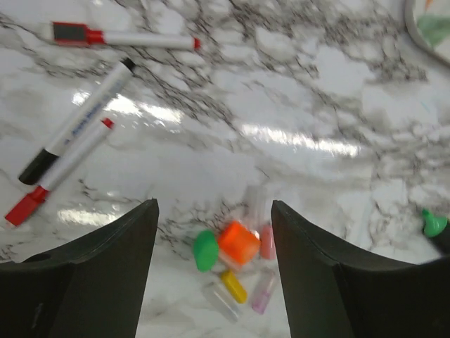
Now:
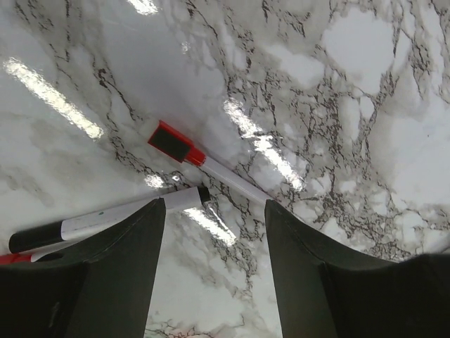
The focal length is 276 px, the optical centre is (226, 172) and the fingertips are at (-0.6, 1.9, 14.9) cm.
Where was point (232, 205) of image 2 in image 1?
[161, 64]
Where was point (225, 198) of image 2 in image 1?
[150, 61]
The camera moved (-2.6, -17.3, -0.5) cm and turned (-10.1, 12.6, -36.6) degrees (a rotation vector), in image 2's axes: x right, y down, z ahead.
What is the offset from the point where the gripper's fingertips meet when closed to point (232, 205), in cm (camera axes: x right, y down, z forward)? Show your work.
Match in image 1: (161, 64)
Lens distortion: small
Without the rotation = (161, 64) rotated by (10.1, -12.6, 36.6) degrees = (196, -43)
Shift in y = -43 − 205 = -248 px
Pixels from centre = -43 − 172 = -215 px
Depth = (focal length × move down − pixels from centre × move ahead) ÷ shift = (276 × (-17.3) − (-215) × (-0.5)) ÷ (-248) = (-4774.8 − 107.5) ÷ (-248) = -4882.3 ÷ (-248) = 19.7 cm
Right of the camera = (x − centre x) × depth ÷ focal length = (232 − 226) × 19.7 ÷ 276 = 0.4 cm
Down from the camera = (y − centre y) × depth ÷ focal length = (205 − 172) × 19.7 ÷ 276 = 2.4 cm
Offset = (right, down, depth) − fingertips = (0.4, 2.4, 19.7) − (-0.6, 1.9, 14.9) = (1.0, 0.5, 4.8) cm
Would the fingertips close on that exact spot? no
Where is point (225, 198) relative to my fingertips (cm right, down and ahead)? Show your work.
Match in image 1: (150, 61)
Lens distortion: small
Without the rotation = (150, 61) rotated by (10.1, -12.6, 36.6) degrees = (187, -56)
Shift in y = -56 − 198 = -254 px
Pixels from centre = -56 − 172 = -228 px
Depth = (focal length × move down − pixels from centre × move ahead) ÷ shift = (276 × (-17.3) − (-228) × (-0.5)) ÷ (-254) = (-4774.8 − 114) ÷ (-254) = -4888.8 ÷ (-254) = 19.2 cm
Right of the camera = (x − centre x) × depth ÷ focal length = (225 − 226) × 19.2 ÷ 276 = -0.1 cm
Down from the camera = (y − centre y) × depth ÷ focal length = (198 − 172) × 19.2 ÷ 276 = 1.8 cm
Offset = (right, down, depth) − fingertips = (-0.1, 1.8, 19.2) − (-0.6, 1.9, 14.9) = (0.5, -0.1, 4.3) cm
Would the fingertips close on that exact spot? no
